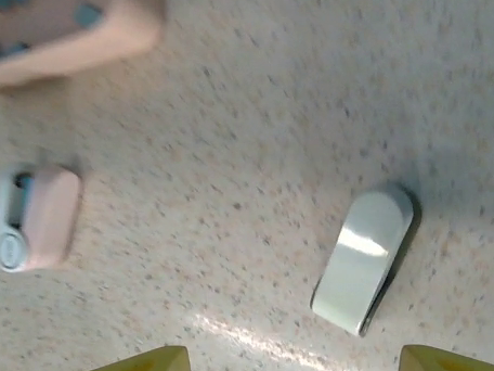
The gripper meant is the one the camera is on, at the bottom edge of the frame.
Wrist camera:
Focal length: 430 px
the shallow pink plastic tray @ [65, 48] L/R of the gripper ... left
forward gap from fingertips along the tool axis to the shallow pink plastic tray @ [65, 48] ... 16.0cm
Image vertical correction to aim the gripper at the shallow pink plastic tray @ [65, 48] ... up
